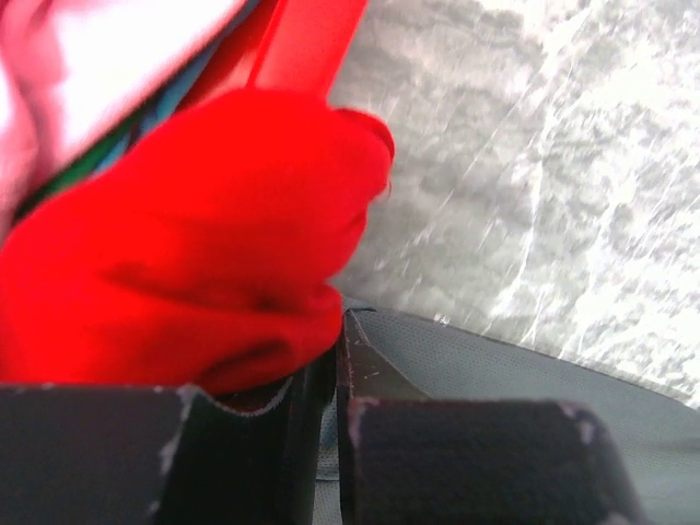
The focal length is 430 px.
Q1. Which one's further back, pixel (536,298) or pixel (291,278)?
A1. I'd go with pixel (536,298).

Q2. Which one's further back, pixel (632,28) or pixel (173,362)?
A2. I'd go with pixel (632,28).

Q3. Which one's further back, pixel (521,490) or pixel (373,287)?
A3. I'd go with pixel (373,287).

Q4. How long would a straight line from pixel (521,490) to pixel (536,298) be?
A4. About 0.164 meters apart.

Q5. What distance separates pixel (373,93) from the camera?
A5. Pixel (373,93) sits about 0.153 meters away.

Q6. Distance from pixel (291,278) to pixel (373,287)?
A6. Around 0.070 meters.

Q7. Using depth, how far is pixel (173,362) from pixel (632,28)?
A7. Roughly 0.200 meters in a straight line.

